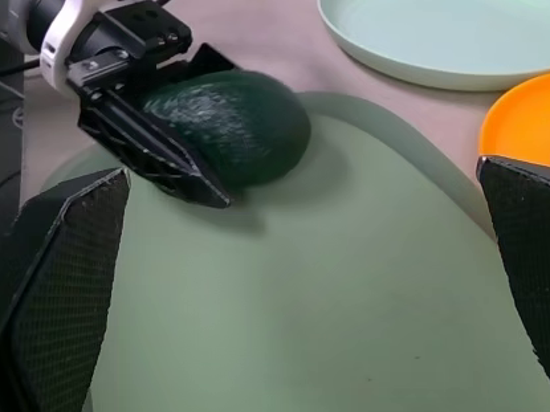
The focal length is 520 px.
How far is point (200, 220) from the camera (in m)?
0.236
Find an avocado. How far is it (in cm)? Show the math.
Position in the image: (243, 118)
Edges: (193, 78), (291, 169)
Apparent span = sqrt((291 - 193)^2 + (169 - 78)^2) = 134 px
Actual span: about 6.3 cm
Depth = focal length * actual span / apparent span = 520 * 6.3 / 134 = 24.4 cm
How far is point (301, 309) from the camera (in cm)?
20.0
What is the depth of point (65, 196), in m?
0.078
